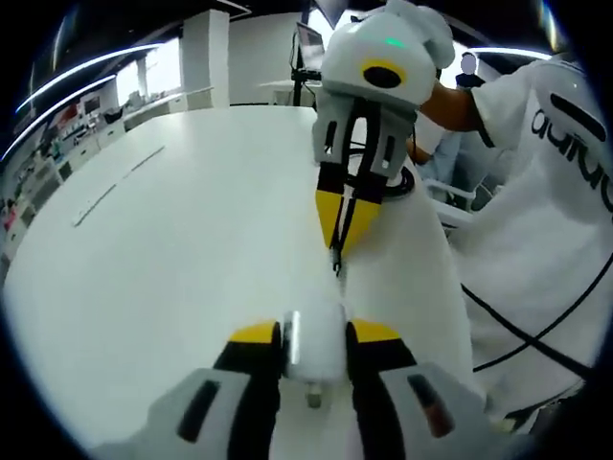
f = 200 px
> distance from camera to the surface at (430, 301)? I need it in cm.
14.6 cm
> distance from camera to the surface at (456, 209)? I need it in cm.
39.3 cm
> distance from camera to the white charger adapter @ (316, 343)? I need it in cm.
9.0 cm
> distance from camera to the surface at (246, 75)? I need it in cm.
356.7 cm
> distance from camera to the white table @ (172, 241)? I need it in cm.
17.5 cm
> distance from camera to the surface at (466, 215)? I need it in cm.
38.1 cm
